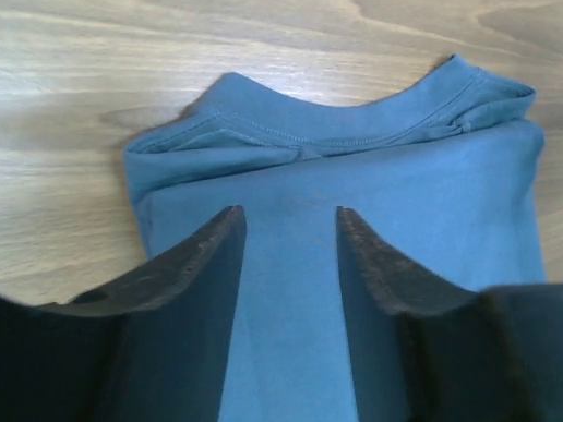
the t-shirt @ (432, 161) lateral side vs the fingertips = right
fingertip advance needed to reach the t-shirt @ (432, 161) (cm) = 9.4
